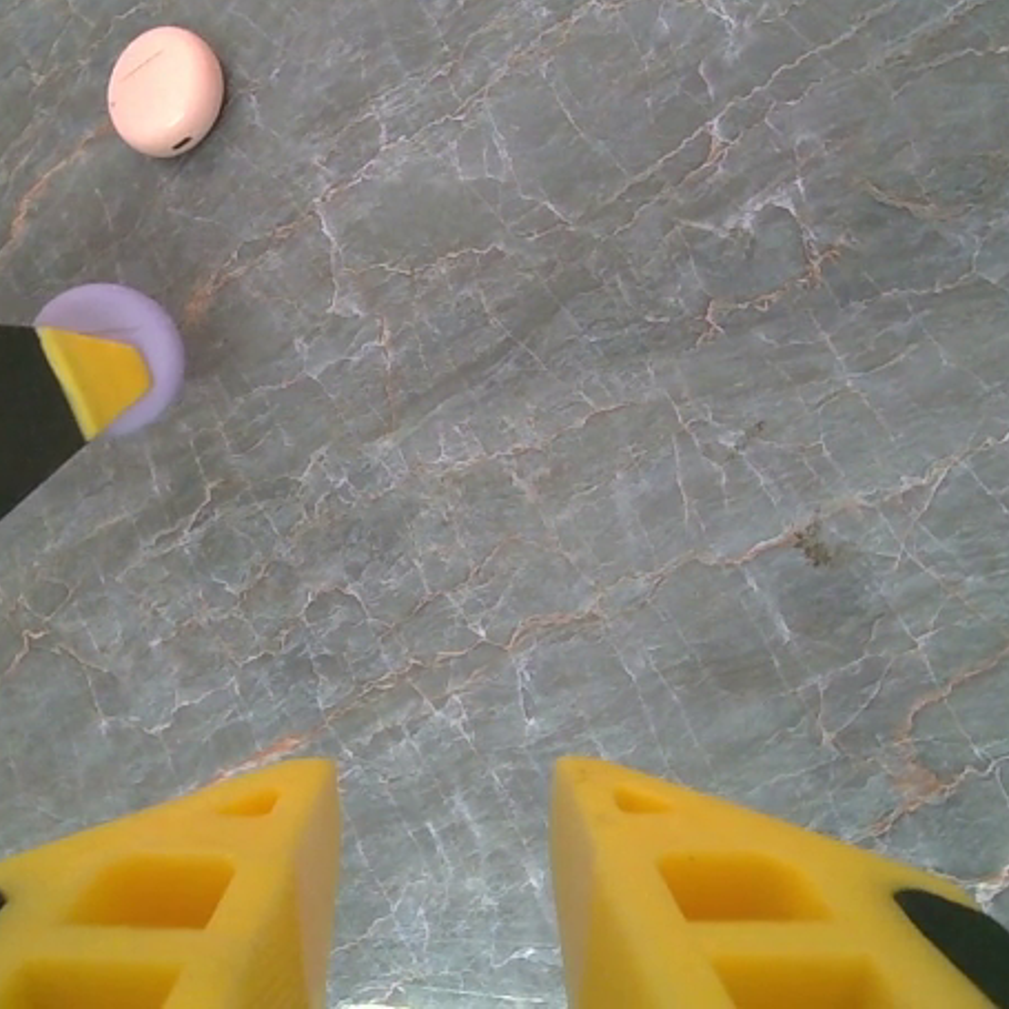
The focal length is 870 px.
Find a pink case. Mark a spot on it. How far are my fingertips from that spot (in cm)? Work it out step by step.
Where the fingertips would meet: pixel (444, 795), depth ≈ 9.3 cm
Pink case: pixel (167, 89), depth ≈ 33.0 cm
Ahead = object depth − fingertip depth = 33.0 − 9.3 = 23.7 cm
Right of the fingertips ≈ -10.5 cm
Down from the fingertips ≈ -18.0 cm
Total distance = √(ahead² + right² + down²) = √(23.7² + (-10.5)² + (-18.0)²) = 31.6 cm
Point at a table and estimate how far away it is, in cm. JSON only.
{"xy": [721, 389], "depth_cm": 25.3}
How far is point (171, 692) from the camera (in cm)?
31.9
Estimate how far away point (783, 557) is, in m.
0.241
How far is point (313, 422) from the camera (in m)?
0.308
